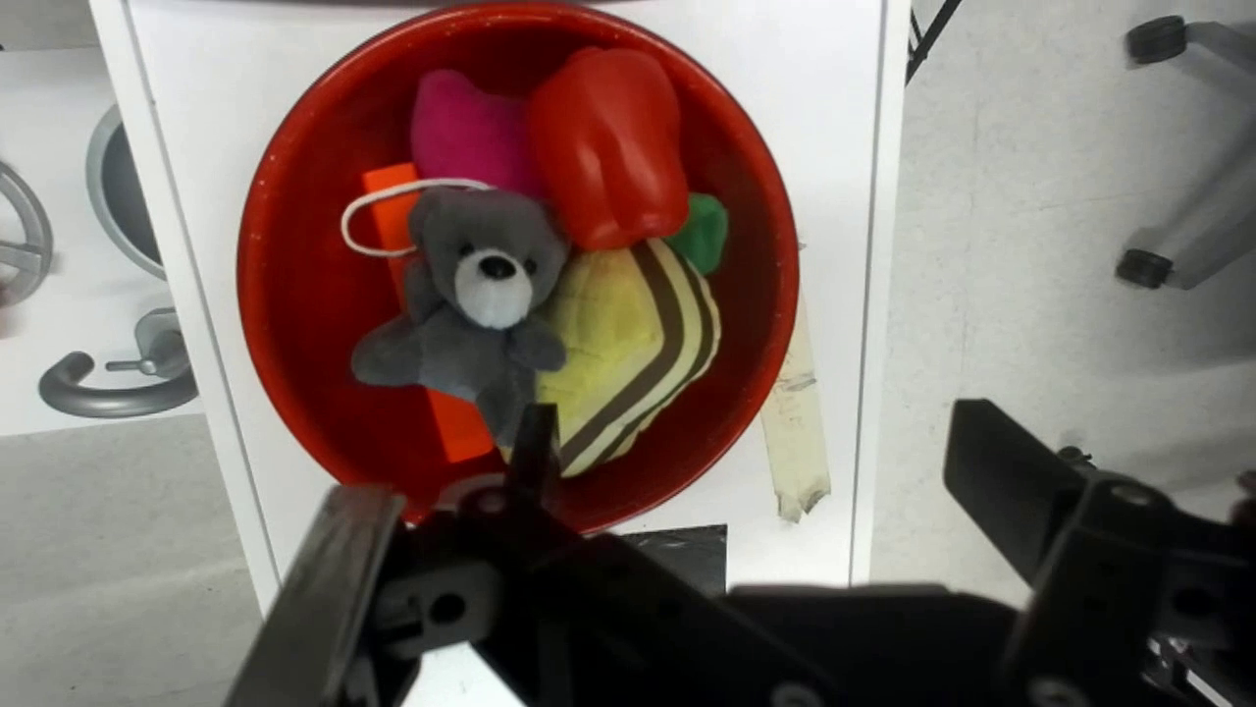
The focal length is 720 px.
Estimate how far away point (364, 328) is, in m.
0.233
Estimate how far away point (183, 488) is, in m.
1.130
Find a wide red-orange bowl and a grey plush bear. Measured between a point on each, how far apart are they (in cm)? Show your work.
Wide red-orange bowl: pixel (324, 433), depth ≈ 21.1 cm
Grey plush bear: pixel (491, 286), depth ≈ 16.8 cm
Difference across the image ≈ 6.9 cm
Depth difference = 21.1 − 16.8 = 4.3 cm
Total distance = √(difference across the image² + depth difference²) = √(6.9² + 4.3²) = 8.1 cm
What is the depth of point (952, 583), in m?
1.336
